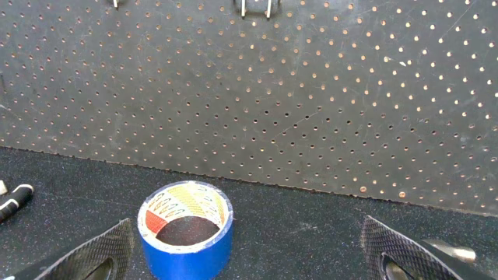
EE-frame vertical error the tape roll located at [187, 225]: down: 15.1 cm
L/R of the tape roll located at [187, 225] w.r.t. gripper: left
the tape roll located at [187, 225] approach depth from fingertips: 13.9 cm
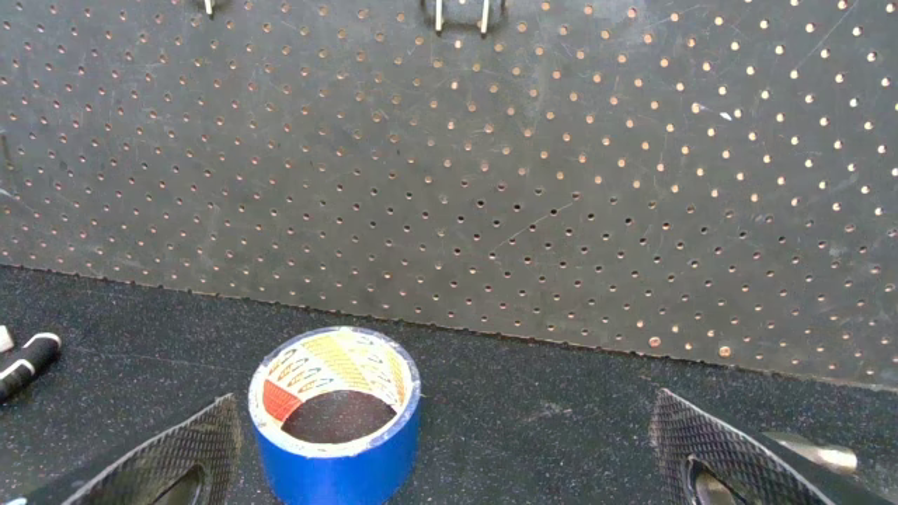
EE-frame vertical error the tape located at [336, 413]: down: 15.2 cm
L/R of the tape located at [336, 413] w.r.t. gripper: left
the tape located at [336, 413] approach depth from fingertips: 13.5 cm
